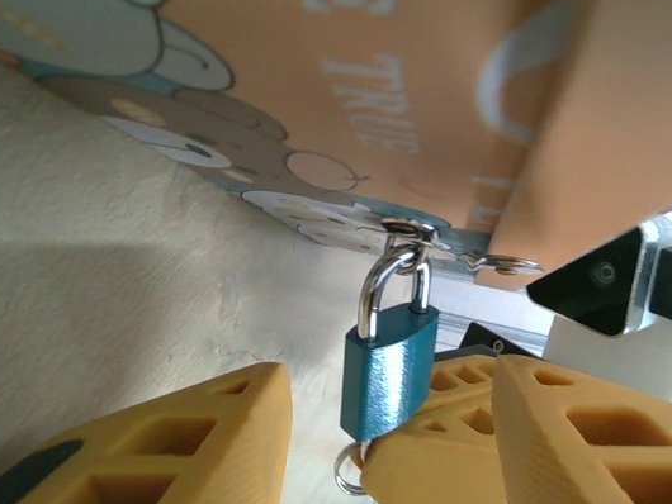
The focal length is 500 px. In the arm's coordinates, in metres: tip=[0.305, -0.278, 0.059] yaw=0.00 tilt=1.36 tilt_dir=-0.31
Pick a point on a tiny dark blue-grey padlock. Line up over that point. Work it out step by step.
Tiny dark blue-grey padlock: pixel (392, 341)
Where the gripper would land: (176, 333)
Gap right in the picture: about 0.009 m
Gap up in the picture: about -0.002 m
Picture right, in the arm's axes = (cos(yaw), sin(yaw)) = (cos(0.00), sin(0.00)) = (1.000, 0.000)
Picture up, in the arm's axes = (-sin(yaw), cos(yaw)) = (0.000, 1.000)
Move = gap right * picture right + gap up * picture up = 0.009 * (1.000, 0.000) + (-0.002) * (0.000, 1.000) = (0.009, -0.002) m
Goal = tip + move = (0.305, -0.278) + (0.009, -0.002) = (0.314, -0.280) m
Length of the move = sqrt(0.009^2 + (-0.002)^2) = 0.009 m
Lined up before the move (within 0.02 m)? 0.009 < 0.02, so yes
